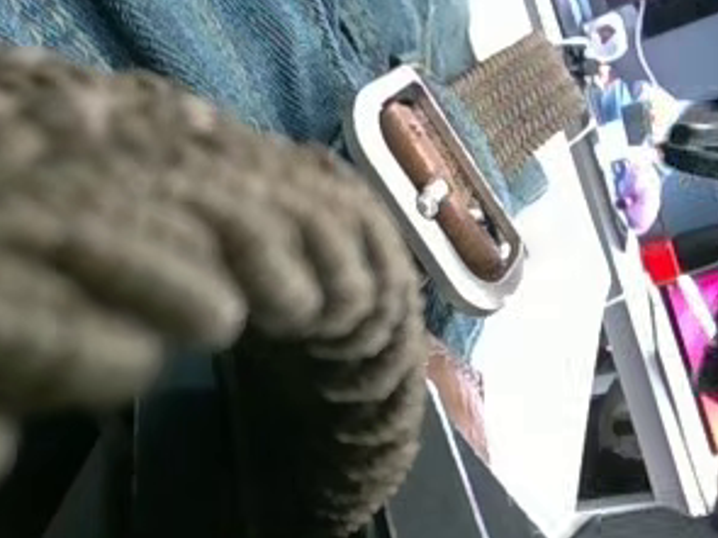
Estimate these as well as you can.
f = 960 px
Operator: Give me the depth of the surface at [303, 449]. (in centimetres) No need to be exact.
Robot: 6 cm
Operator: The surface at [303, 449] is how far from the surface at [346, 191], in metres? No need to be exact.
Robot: 0.02 m
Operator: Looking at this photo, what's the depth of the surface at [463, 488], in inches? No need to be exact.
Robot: 3 in
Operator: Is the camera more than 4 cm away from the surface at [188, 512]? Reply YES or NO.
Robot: YES
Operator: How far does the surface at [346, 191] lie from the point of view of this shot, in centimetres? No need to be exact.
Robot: 6 cm
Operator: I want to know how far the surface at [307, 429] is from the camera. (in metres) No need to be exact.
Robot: 0.06 m
